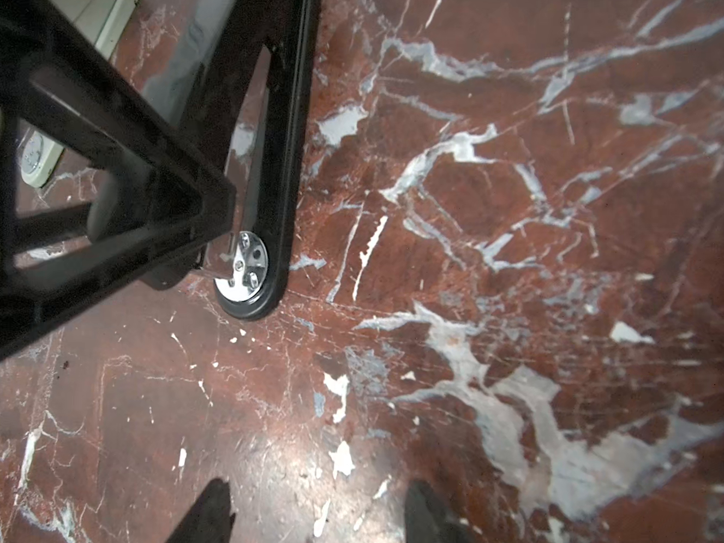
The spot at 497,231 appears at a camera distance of 12.8 centimeters.
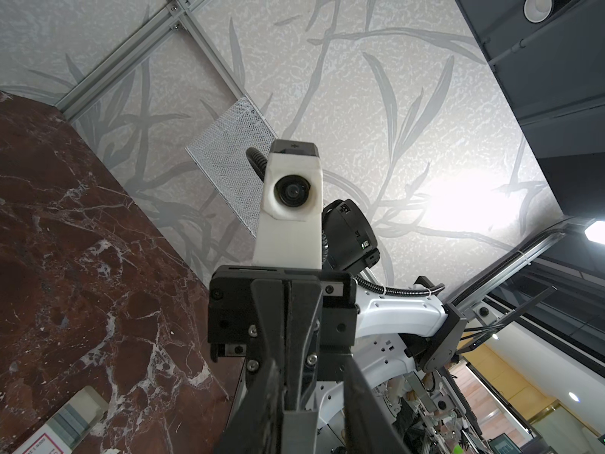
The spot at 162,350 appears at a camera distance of 44.9 centimeters.
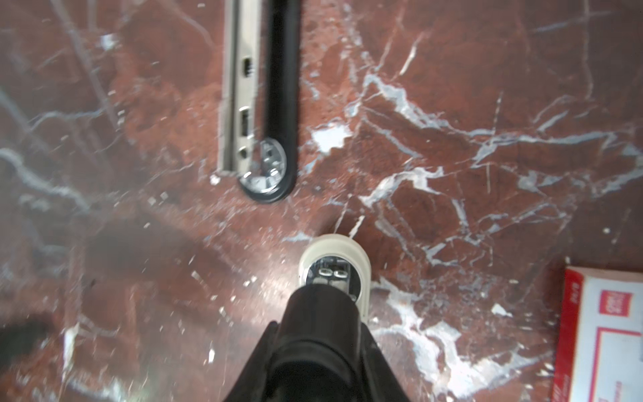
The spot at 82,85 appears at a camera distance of 16.9 centimeters.
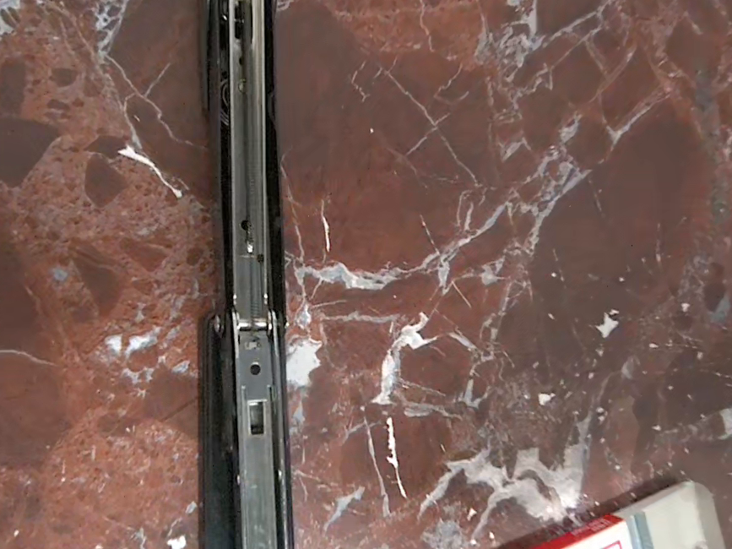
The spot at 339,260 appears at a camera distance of 24.1 centimeters.
